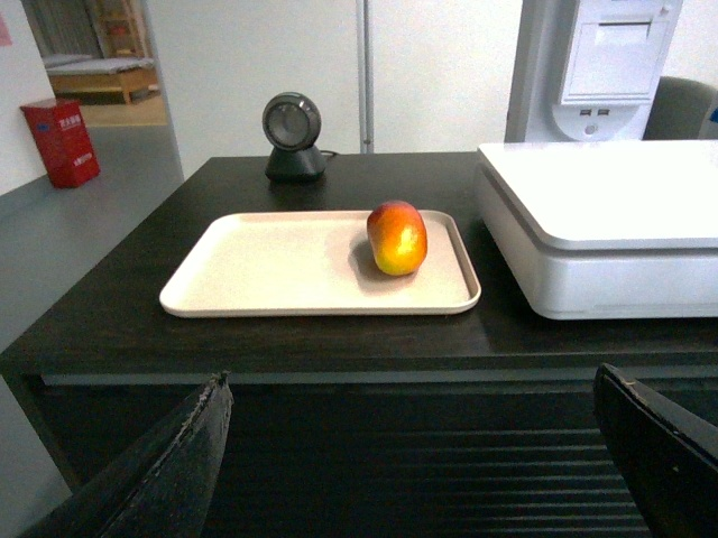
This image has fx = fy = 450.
Measured left/right from the fingertips, the beige tray sits 12.8 centimeters left.
Relative to the camera, the beige tray sits at a depth of 49.4 centimeters.
